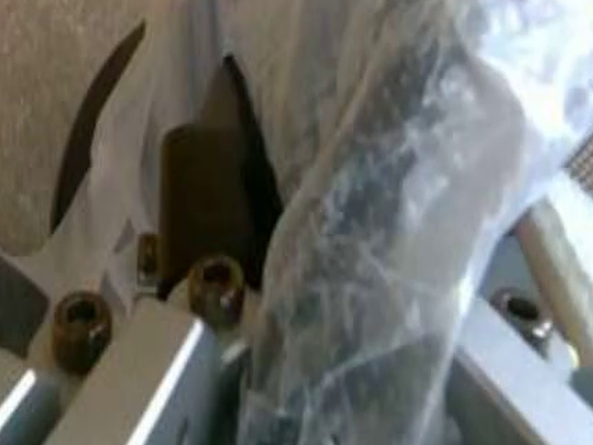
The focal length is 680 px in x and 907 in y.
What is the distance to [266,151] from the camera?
0.409 feet

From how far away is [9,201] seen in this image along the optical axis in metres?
0.360

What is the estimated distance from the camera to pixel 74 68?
388 millimetres

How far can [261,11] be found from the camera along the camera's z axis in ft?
0.421

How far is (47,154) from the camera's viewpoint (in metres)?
0.374

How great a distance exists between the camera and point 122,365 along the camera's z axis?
0.087 metres
